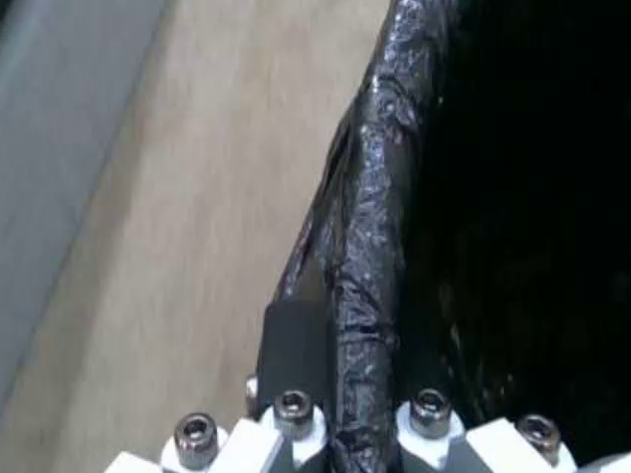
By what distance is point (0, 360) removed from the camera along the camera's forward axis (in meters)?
0.460

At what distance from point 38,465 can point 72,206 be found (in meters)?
0.212

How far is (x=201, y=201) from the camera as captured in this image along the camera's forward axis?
56.3cm

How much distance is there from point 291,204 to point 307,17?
226mm

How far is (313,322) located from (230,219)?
0.455m

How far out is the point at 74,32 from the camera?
1.651 ft

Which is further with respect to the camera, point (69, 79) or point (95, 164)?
point (95, 164)

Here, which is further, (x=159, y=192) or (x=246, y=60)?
(x=246, y=60)

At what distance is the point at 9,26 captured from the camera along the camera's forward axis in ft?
1.368

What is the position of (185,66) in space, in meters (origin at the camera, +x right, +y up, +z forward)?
(-0.173, 0.169, 0.653)

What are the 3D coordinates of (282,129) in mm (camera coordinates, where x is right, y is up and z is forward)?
(-40, 95, 591)

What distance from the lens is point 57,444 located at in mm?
462

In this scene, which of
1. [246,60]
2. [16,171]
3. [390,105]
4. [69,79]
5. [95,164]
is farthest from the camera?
[246,60]

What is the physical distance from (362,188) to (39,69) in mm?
456

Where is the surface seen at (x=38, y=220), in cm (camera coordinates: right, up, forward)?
(-28.5, 1.2, 48.7)

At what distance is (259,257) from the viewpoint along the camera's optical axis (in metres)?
0.527

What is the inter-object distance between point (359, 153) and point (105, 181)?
54.3cm

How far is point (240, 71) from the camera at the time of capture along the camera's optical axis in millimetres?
637

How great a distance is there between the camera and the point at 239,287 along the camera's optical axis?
1.691 ft

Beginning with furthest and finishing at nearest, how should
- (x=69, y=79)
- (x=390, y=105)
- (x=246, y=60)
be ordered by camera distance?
(x=246, y=60), (x=69, y=79), (x=390, y=105)

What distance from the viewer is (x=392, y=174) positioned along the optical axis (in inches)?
4.43

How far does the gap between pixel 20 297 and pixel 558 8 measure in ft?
1.638

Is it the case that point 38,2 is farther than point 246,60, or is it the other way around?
point 246,60
